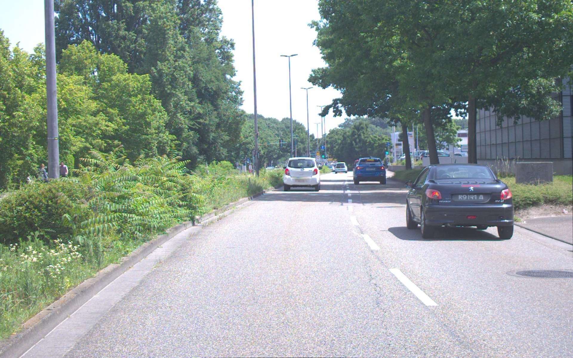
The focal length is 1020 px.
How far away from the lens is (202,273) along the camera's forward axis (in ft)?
44.6

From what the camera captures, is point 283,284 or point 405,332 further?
point 283,284

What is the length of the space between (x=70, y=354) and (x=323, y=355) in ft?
6.50

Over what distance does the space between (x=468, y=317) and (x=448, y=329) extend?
63 cm

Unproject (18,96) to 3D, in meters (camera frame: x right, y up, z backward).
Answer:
(-13.14, 3.87, -50.45)

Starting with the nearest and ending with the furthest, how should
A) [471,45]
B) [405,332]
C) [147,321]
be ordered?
[405,332]
[147,321]
[471,45]

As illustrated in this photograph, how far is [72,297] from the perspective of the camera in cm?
1026

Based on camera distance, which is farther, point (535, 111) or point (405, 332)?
point (535, 111)

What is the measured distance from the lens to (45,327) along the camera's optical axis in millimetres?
8459

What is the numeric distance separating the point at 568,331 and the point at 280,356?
9.22 ft

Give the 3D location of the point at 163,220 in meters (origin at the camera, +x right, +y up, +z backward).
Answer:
(-2.00, -0.74, -16.86)

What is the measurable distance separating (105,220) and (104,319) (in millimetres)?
3982

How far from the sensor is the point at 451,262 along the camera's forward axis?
1504 centimetres

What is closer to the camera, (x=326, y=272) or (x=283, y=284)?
(x=283, y=284)

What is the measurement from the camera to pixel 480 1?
3505cm

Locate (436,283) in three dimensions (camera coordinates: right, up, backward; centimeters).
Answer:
(185, -131, -1245)

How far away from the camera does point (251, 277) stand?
13093 millimetres

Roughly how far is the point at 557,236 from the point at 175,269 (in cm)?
866

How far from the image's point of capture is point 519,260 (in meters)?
15.2

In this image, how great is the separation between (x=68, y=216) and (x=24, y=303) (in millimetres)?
4089

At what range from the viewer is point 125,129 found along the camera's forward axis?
78852 millimetres

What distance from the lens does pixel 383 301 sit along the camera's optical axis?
10955 millimetres

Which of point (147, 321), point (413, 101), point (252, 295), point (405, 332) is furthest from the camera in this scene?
point (413, 101)
